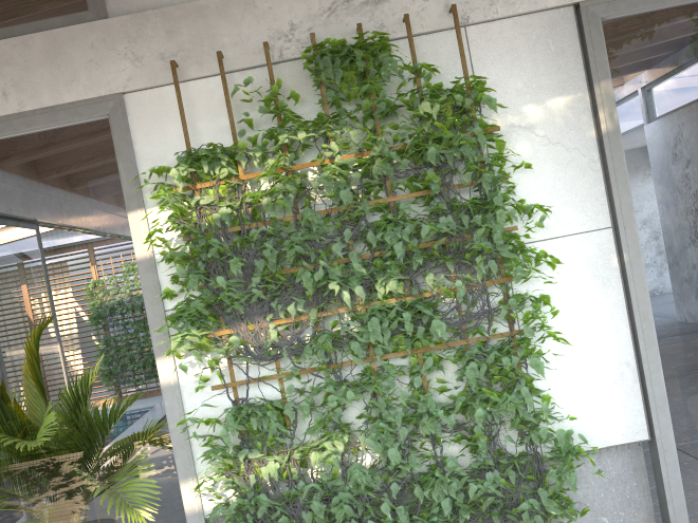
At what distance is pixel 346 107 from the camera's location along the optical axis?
4.03 m

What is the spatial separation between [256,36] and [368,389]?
1.59 m

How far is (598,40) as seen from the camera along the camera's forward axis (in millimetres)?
4132

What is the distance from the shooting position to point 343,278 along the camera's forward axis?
390cm

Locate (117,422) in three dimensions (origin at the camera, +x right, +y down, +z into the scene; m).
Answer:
(-1.03, 0.71, 4.09)

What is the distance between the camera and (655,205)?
13.7 ft

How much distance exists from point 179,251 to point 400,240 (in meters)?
0.92

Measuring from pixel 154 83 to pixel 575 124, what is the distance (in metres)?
1.82

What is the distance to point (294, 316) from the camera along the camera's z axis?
3.87 m

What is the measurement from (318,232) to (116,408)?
119 cm

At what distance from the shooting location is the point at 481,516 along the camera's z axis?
4.00 m

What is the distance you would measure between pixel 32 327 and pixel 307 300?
1244 millimetres

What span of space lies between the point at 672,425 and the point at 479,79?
1702mm

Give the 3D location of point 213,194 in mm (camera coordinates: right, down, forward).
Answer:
(-565, -276, 3883)

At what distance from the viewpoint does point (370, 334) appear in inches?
153

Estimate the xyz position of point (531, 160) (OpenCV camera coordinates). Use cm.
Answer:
(78, -44, 414)

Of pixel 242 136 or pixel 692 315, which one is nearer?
pixel 242 136

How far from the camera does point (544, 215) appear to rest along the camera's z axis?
3927 mm

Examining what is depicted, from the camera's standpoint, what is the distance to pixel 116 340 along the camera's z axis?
409 centimetres
